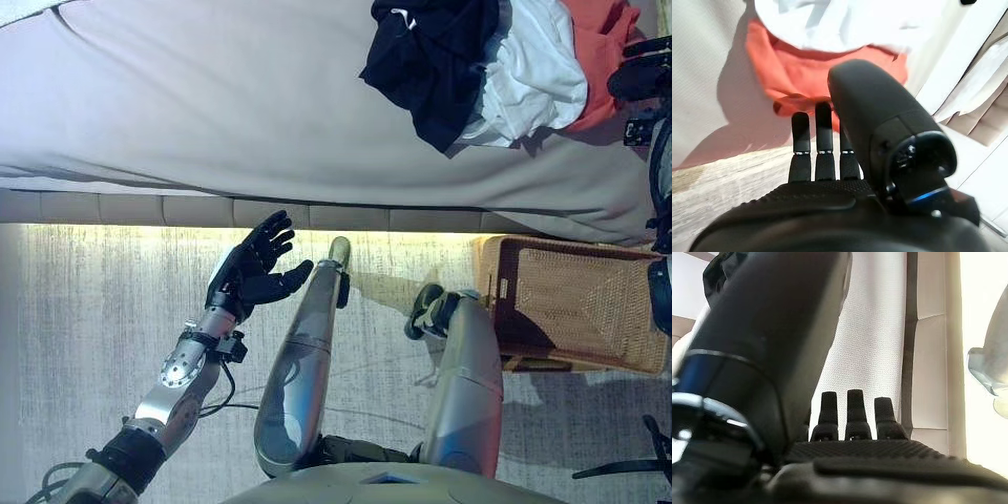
distance from camera to the spot at pixel 869,383: 40.6 cm
closer: the spot at pixel 925,340 or the spot at pixel 1000,408: The spot at pixel 925,340
depth of the spot at pixel 855,340: 41.4 cm
camera-to-spot at pixel 879,358 distance: 41.8 cm
the spot at pixel 885,341 distance to camera: 42.7 cm
real distance the spot at pixel 869,383 to the spot at pixel 885,341: 8.7 cm
